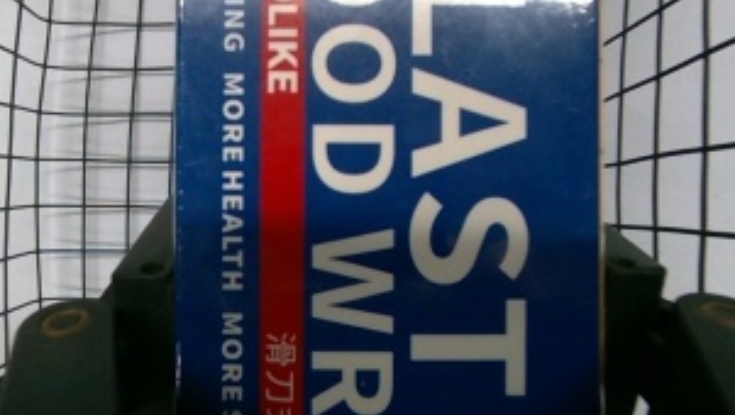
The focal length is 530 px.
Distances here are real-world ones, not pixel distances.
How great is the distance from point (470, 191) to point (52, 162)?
14.0cm

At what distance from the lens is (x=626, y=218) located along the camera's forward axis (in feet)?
0.471

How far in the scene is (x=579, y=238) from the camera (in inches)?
2.24

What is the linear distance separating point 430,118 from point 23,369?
0.163ft

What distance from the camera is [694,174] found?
14.2 centimetres

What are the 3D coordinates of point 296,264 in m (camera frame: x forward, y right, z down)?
(0.054, -0.007, 0.006)

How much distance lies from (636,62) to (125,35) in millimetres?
140

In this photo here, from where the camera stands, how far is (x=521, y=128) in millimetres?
56

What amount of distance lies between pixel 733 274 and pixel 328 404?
0.130 metres

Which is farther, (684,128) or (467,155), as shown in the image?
(684,128)

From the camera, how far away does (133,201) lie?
0.485 ft

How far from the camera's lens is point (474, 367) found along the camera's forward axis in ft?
0.185

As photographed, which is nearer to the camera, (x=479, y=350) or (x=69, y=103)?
(x=479, y=350)

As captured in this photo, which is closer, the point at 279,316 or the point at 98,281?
the point at 279,316

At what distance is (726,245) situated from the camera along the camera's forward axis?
143 mm

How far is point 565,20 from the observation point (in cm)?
5.5

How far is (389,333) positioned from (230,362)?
17mm

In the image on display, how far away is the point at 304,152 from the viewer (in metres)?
0.054

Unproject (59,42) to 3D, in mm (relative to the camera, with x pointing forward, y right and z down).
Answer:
(147, -91, -49)

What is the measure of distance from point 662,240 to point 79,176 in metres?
0.161

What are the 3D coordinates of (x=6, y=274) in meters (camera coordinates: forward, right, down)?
(0.135, -0.097, 0.018)
